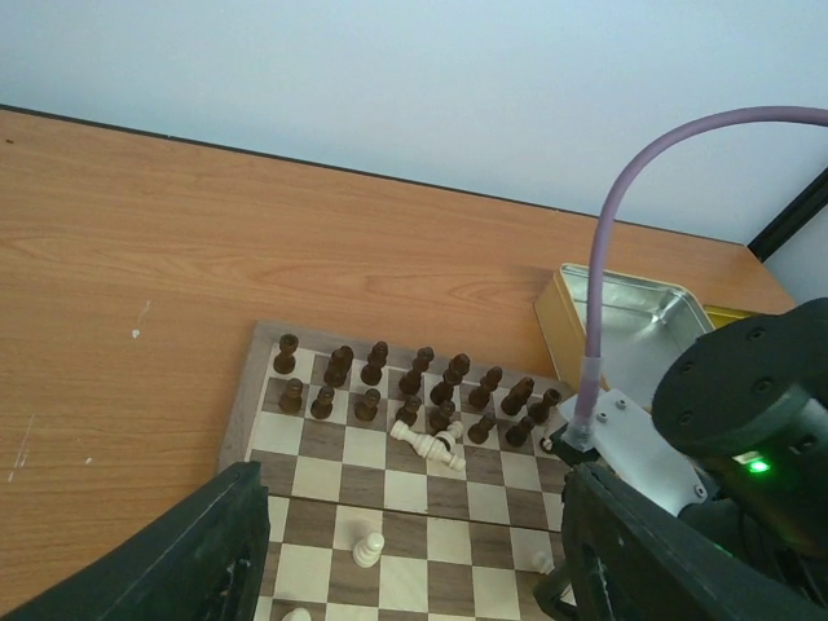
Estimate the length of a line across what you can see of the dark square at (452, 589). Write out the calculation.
Physical span ≈ 2.9 cm
Edge pixels: (428, 589), (472, 589)
Span in the image = 472 - 428 = 44 px
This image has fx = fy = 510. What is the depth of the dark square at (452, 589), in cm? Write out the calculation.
Depth = focal length × physical span / span in the image = 510 × 2.9 / 44 = 33.6 cm
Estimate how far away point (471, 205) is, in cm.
67.8
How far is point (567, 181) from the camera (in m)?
0.748
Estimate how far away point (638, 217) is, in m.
0.823
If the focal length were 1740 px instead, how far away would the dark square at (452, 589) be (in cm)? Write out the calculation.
Depth = focal length × physical span / span in the image = 1740 × 2.9 / 44 = 114.7 cm
